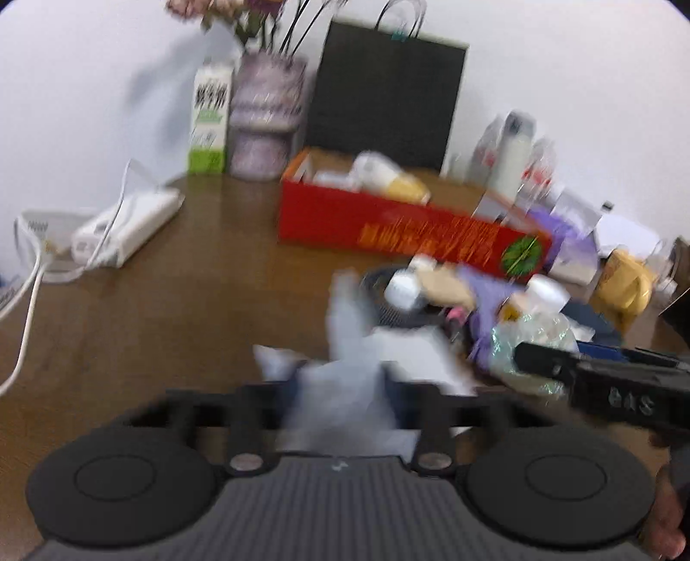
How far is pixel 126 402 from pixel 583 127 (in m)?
0.961

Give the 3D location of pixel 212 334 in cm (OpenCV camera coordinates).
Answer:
(-8.8, 3.1, 20.5)

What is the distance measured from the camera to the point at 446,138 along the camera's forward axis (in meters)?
0.512

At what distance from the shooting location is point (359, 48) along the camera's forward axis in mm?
446

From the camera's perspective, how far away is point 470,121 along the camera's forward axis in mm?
594

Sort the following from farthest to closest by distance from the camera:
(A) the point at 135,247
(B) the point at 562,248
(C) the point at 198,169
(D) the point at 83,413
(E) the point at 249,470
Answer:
(C) the point at 198,169
(B) the point at 562,248
(A) the point at 135,247
(D) the point at 83,413
(E) the point at 249,470

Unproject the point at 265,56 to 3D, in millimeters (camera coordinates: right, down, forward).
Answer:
(-131, -394, 431)

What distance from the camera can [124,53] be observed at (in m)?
0.483

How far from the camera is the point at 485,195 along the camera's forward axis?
51.3 cm

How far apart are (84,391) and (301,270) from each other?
21.1 cm

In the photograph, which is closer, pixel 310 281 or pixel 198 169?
pixel 310 281

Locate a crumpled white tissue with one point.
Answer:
(341,345)

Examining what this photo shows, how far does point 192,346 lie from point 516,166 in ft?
1.964

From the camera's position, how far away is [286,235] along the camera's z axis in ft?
1.095

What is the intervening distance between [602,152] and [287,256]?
0.862 meters

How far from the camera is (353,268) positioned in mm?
316

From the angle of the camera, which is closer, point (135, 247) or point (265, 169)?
point (135, 247)

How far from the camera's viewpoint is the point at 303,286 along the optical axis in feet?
0.901
